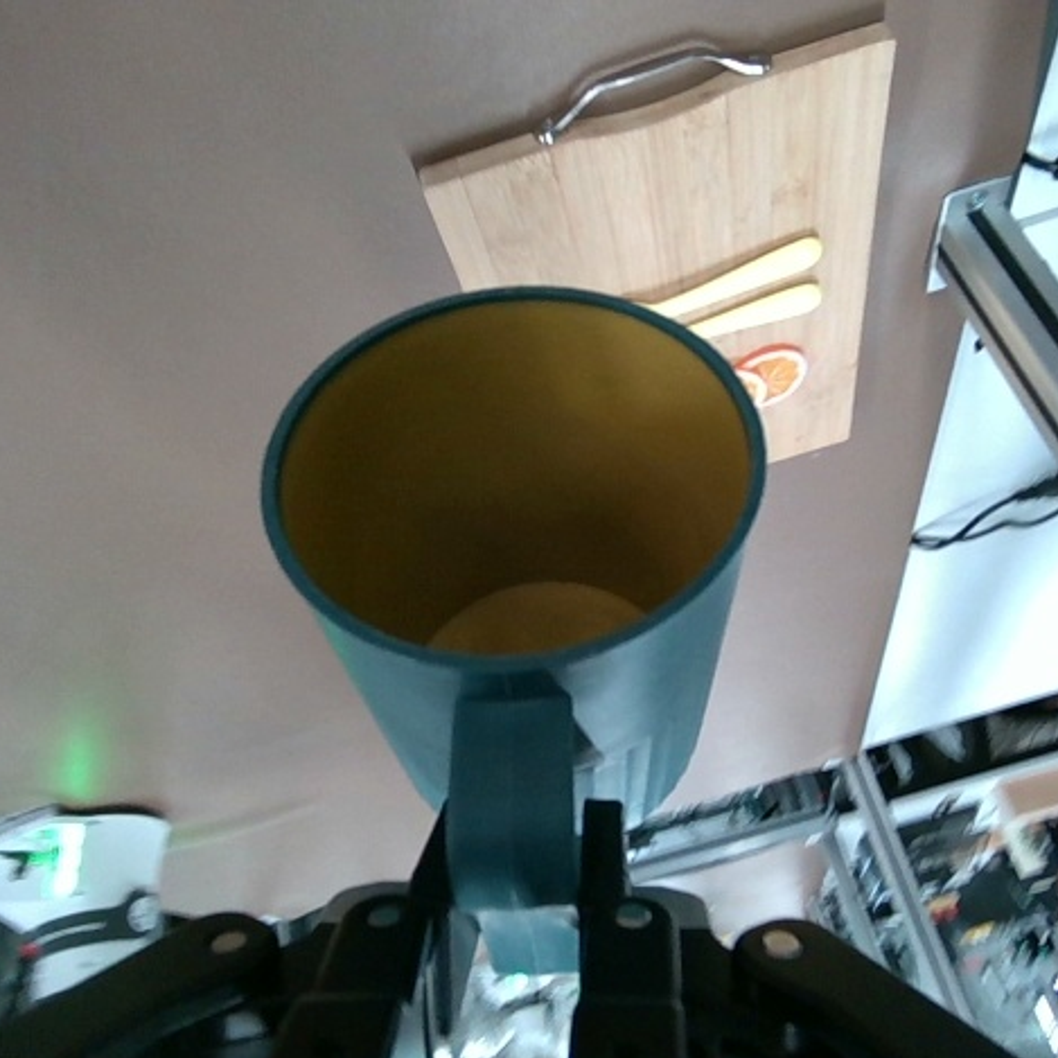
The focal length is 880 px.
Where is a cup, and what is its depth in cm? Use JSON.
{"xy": [519, 565], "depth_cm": 22.2}
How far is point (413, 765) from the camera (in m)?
0.167
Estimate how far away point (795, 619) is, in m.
1.016
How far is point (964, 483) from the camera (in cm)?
84.3
